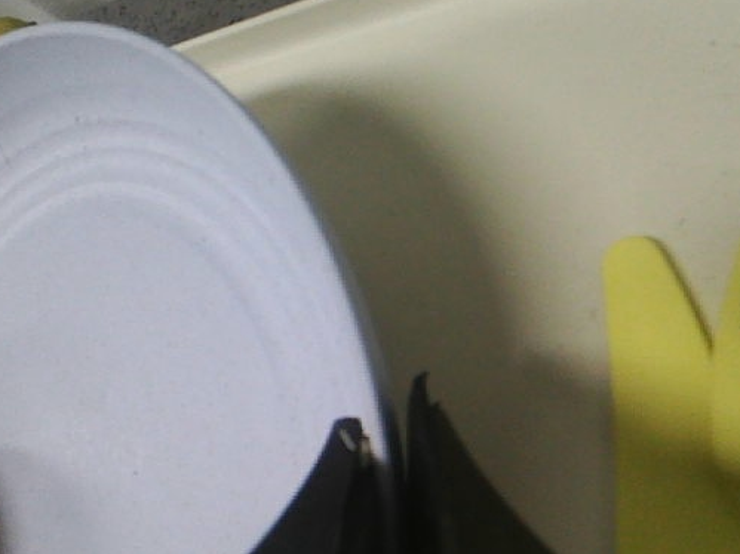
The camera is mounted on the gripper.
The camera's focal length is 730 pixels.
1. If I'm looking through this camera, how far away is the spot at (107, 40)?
0.156 m
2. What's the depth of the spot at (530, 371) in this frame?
0.148 m
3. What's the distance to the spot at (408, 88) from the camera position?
0.197 m
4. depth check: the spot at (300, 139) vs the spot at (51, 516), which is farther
the spot at (300, 139)
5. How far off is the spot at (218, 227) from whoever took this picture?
0.163 m
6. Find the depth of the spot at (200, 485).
0.160 m
